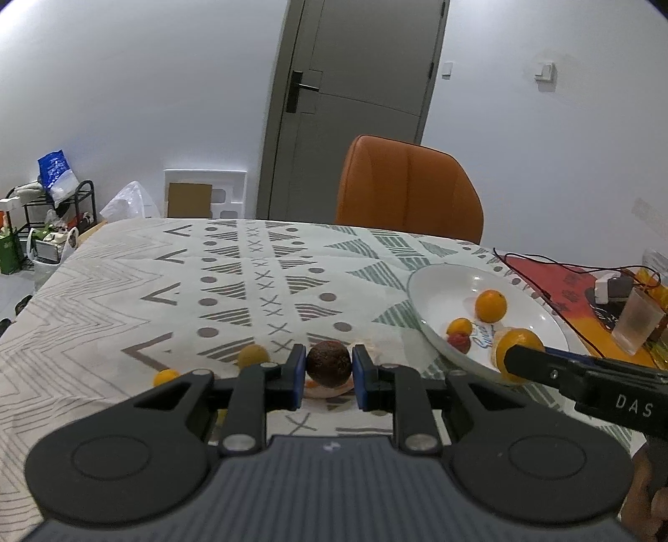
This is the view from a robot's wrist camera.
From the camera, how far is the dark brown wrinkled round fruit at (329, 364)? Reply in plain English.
The dark brown wrinkled round fruit at (329, 364) sits 130 millimetres from the camera.
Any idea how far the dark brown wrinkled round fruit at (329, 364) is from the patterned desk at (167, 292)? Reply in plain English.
A string stretched from the dark brown wrinkled round fruit at (329, 364) to the patterned desk at (167, 292) would measure 235 millimetres.
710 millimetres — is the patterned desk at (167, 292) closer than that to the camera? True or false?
True
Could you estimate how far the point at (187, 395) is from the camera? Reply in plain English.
The point at (187, 395) has a depth from the camera of 75 millimetres.
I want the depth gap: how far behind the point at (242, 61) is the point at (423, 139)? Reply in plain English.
The distance from the camera to the point at (423, 139) minus the distance to the point at (242, 61) comes out to 416 millimetres.
